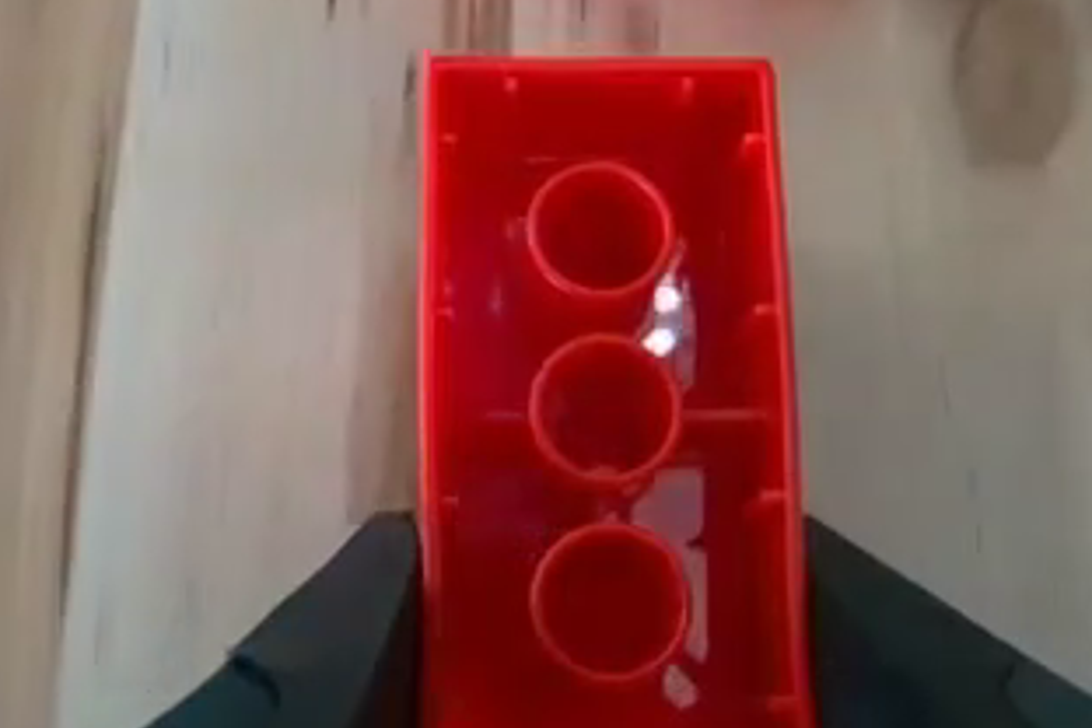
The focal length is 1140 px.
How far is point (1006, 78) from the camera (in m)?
0.145
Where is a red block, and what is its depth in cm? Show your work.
Location: (614, 701)
Opposite edges: (421, 437), (792, 437)
Apparent size = 792 - 421 = 371 px
True size ≈ 3.0 cm
Depth = focal length × true size / apparent size = 1140 × 3.0 / 371 = 9.2 cm
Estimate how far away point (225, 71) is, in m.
0.131
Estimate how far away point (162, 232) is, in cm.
12.5
